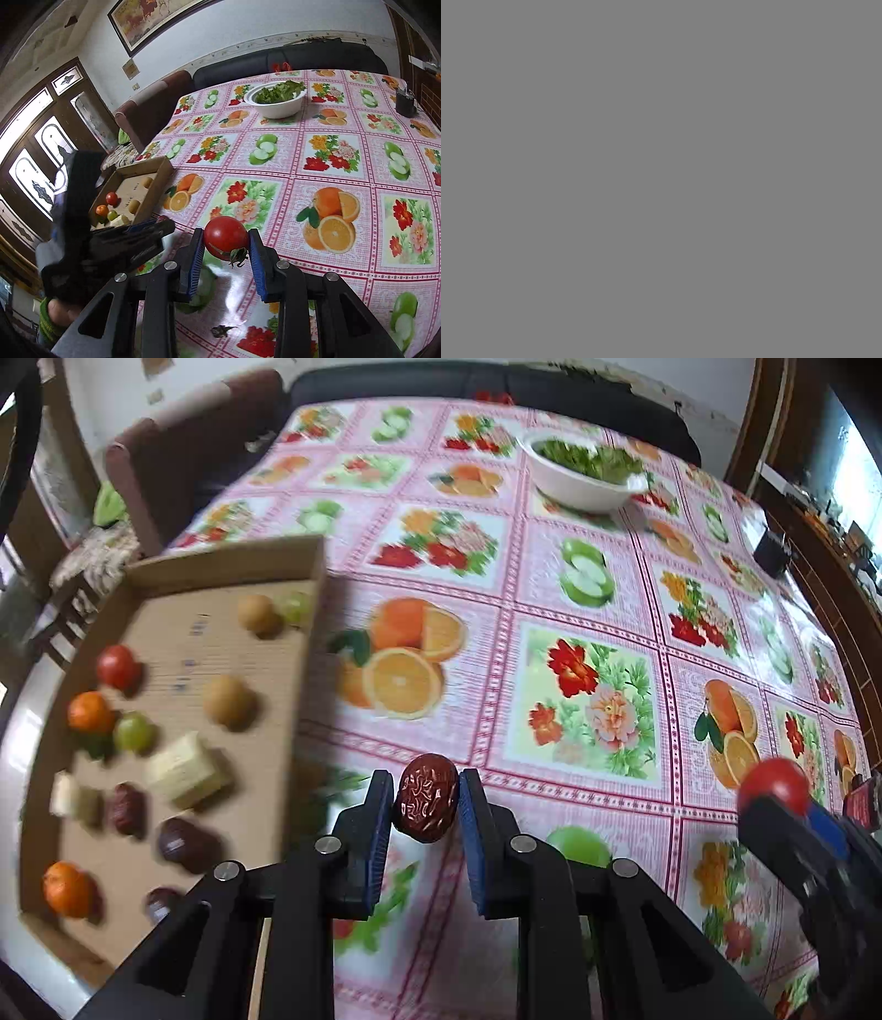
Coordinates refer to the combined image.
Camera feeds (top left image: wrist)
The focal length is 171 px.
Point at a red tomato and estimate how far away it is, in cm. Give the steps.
Position in the image: (224, 236)
Endpoints: (206, 249), (242, 224)
Span in pixels = √((242 − 206)² + (249 − 224)²) = 44 px
Physical span ≈ 2.9 cm
Depth = focal length × physical span ÷ span in pixels = 171 × 2.9 ÷ 44 = 11.3 cm
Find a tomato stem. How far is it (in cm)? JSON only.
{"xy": [220, 330], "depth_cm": 13.0}
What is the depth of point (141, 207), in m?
0.263
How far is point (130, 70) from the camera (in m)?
1.778
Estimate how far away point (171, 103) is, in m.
1.495
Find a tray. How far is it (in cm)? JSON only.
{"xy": [150, 192], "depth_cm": 29.0}
